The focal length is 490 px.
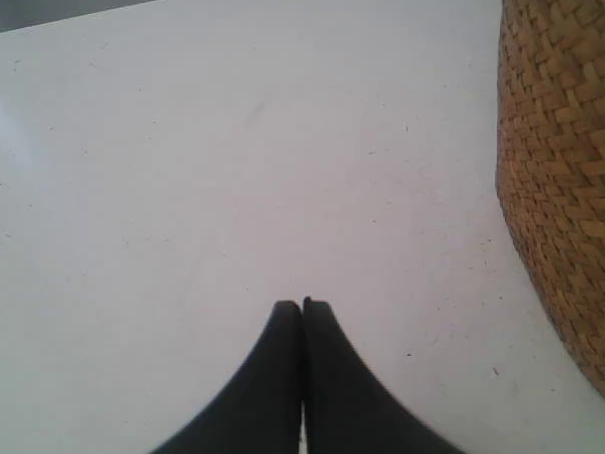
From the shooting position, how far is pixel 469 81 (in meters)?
0.413

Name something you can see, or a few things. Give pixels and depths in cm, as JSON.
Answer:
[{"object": "white table", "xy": [177, 186], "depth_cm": 36.7}, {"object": "basket", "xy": [562, 186], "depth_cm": 16.9}]

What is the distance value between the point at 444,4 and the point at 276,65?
0.194 meters

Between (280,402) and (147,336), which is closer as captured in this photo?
(280,402)

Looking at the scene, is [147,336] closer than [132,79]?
Yes

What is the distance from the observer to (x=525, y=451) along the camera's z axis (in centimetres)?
21.7

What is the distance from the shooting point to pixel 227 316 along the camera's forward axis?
0.922 feet

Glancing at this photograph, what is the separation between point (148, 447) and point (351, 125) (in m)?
0.266

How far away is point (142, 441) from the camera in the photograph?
23.9 cm

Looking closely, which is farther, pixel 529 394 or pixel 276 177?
pixel 276 177

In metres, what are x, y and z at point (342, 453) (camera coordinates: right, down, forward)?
(0.005, 0.028, 0.062)

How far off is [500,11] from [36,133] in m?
0.457

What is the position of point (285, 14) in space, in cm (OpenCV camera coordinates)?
(-1.9, -24.2, 55.3)

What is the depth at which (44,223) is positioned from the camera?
35.5cm

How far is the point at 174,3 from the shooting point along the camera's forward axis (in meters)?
0.620

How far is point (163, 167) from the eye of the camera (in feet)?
1.262

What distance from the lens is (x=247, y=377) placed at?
0.084 metres

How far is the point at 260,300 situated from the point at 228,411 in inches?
8.39
